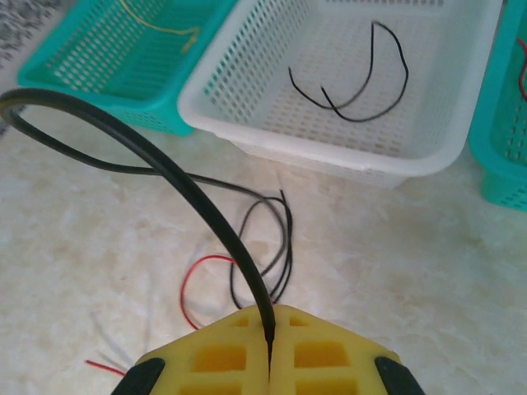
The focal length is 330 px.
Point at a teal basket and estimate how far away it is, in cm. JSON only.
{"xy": [103, 58], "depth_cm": 51.7}
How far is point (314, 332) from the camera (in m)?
0.074
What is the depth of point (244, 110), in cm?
40.5
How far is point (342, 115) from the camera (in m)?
0.393
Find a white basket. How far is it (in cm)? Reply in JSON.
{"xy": [239, 96], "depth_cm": 39.4}
